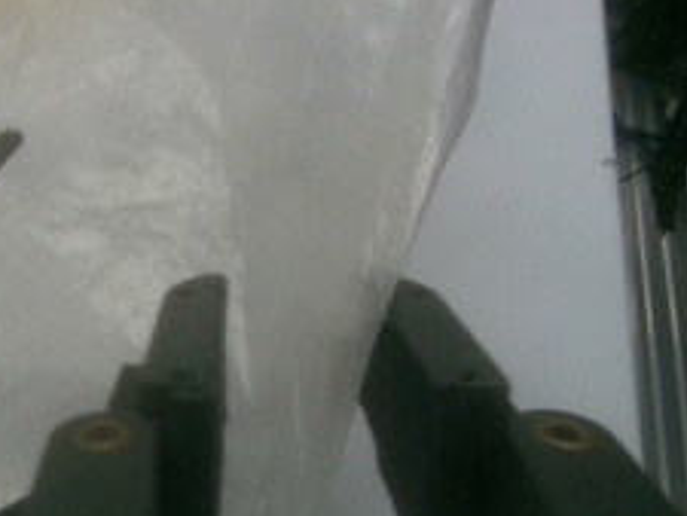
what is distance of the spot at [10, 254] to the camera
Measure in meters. 0.14m.
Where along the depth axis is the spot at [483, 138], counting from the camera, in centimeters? 20cm.
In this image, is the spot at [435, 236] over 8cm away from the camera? Yes.
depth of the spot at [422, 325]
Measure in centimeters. 9cm.
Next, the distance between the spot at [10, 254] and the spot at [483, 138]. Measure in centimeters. 13cm.
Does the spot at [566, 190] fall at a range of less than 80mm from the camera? No.
